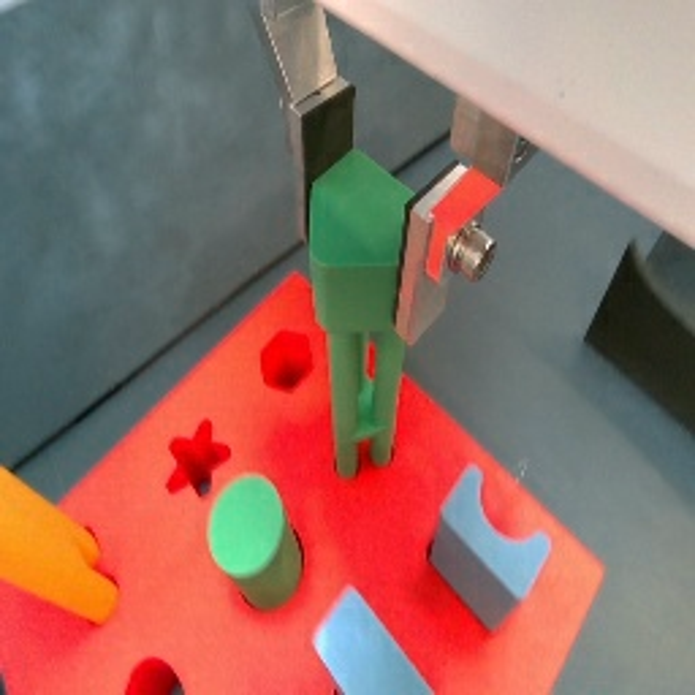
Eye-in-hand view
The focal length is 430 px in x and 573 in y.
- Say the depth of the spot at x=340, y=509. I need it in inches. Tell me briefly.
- 9.0 inches, roughly.
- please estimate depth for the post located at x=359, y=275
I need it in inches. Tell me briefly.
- Roughly 5.3 inches.
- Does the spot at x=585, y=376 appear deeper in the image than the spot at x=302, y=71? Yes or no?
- Yes
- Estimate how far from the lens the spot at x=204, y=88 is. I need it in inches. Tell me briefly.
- Looks like 13.6 inches.
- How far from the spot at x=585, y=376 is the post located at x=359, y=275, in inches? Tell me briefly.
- approx 9.7 inches
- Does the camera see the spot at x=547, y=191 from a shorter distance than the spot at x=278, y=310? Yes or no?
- No
